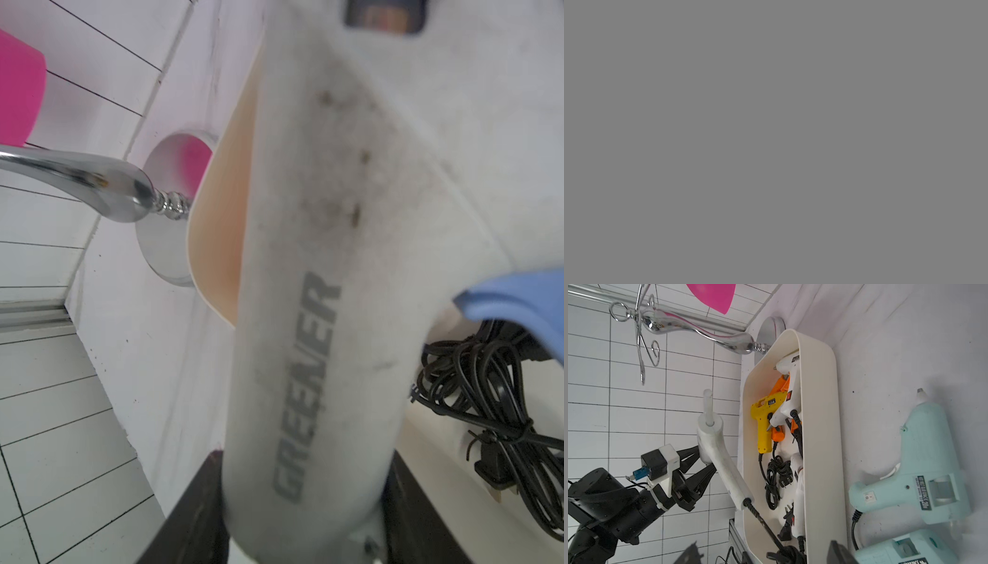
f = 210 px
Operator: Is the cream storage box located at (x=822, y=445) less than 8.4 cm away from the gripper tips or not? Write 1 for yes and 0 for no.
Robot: 0
